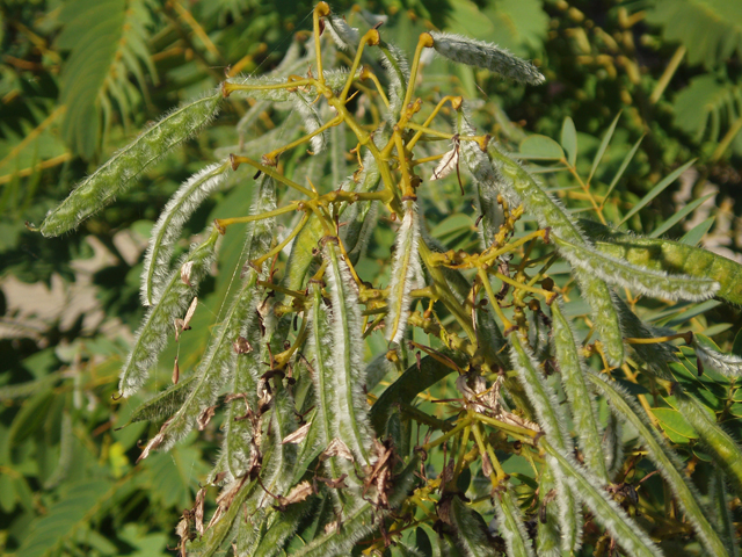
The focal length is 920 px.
Hey, which is nearer the camera, the pod with white hairs at (553, 433) or the surface at (540, 342)?

the pod with white hairs at (553, 433)

How far is the surface at (562, 335) away from the pod with white hairs at (553, 433)? Round it.

approx. 4cm

Is the surface at (693, 255) less than 80cm out from the lens? Write 1 for yes and 0 for no.

1

How long would a straight line from the drooping pod at (131, 163) to the curved seed pod at (226, 330) be? Round it.

approx. 8cm

